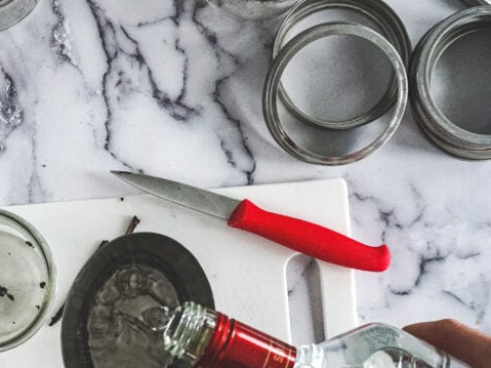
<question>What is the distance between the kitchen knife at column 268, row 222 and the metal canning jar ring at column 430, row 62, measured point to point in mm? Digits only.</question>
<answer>146</answer>
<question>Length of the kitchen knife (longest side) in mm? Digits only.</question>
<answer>181</answer>
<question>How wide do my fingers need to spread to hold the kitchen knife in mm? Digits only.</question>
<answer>17</answer>
